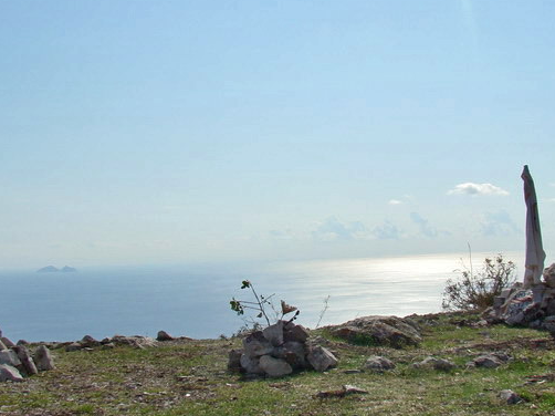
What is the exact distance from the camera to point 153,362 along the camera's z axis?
48.2 feet

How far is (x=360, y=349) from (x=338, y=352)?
2.15 ft

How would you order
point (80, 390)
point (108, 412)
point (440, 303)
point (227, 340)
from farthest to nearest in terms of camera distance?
point (440, 303)
point (227, 340)
point (80, 390)
point (108, 412)

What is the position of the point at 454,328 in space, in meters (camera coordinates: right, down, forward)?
(5.35, 3.64, 17.72)

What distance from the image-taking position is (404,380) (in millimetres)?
11275

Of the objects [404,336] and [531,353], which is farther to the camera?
[404,336]

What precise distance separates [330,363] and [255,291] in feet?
14.9

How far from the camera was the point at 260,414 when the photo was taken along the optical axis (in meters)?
9.24

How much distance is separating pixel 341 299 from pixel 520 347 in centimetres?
4413

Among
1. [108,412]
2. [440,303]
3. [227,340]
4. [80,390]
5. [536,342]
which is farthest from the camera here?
[440,303]

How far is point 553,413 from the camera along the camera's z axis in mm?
7949

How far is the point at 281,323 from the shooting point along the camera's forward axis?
45.6 ft

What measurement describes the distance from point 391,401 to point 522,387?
227 cm

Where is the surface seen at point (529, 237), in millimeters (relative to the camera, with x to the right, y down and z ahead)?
(8926, 1072, 20915)

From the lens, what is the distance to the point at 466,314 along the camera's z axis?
20.2 m

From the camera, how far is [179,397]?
35.4ft

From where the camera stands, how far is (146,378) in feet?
41.5

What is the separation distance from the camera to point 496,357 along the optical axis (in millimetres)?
12287

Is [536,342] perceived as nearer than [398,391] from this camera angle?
No

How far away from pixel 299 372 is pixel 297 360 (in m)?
0.33

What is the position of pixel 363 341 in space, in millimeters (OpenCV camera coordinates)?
(2240, 3490, 15381)

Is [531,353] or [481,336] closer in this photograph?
[531,353]

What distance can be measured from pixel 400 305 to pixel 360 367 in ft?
96.5
